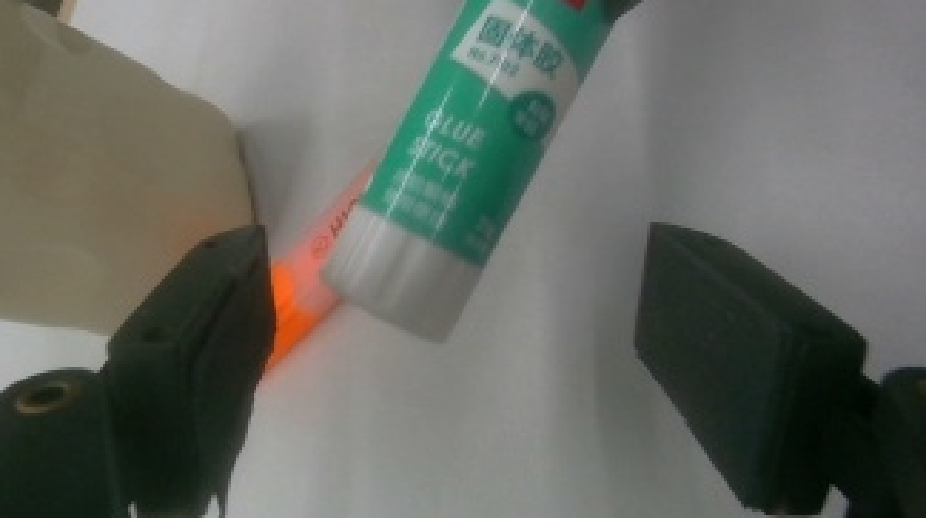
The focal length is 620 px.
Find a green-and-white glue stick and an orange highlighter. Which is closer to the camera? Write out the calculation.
Green-and-white glue stick: at (514, 58), depth ~ 10.0 cm
Orange highlighter: at (306, 300), depth ~ 19.0 cm
Comparison: 10.0 < 19.0
Closer to the camera: green-and-white glue stick
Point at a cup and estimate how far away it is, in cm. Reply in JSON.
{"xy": [61, 177], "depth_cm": 17.2}
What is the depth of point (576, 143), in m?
0.163
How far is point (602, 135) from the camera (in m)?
0.160
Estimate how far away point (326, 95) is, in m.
0.236
